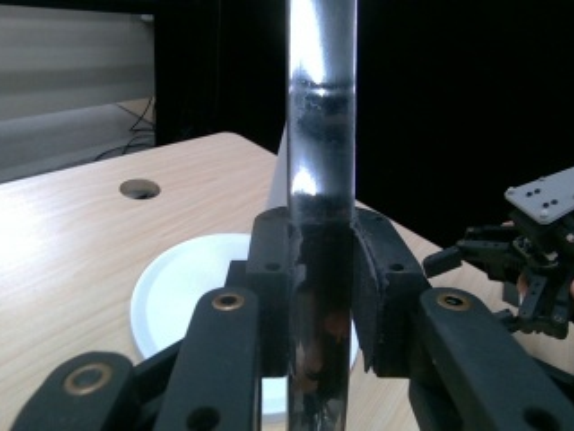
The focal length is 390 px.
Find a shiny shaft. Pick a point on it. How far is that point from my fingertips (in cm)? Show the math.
Where the fingertips would meet: at (314, 241), depth ≈ 11.4 cm
Shiny shaft: at (320, 18), depth ≈ 8.7 cm
Forward = object depth − fingertip depth = 8.7 − 11.4 = -2.7 cm
Right of the fingertips ≈ -0.1 cm
Down from the fingertips ≈ -5.2 cm
Straight-line distance = √(forward² + right² + down²) = √((-2.7)² + (-0.1)² + (-5.2)²) = 5.9 cm
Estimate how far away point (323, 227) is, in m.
0.091
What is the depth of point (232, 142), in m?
0.662
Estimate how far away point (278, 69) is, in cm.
125.3
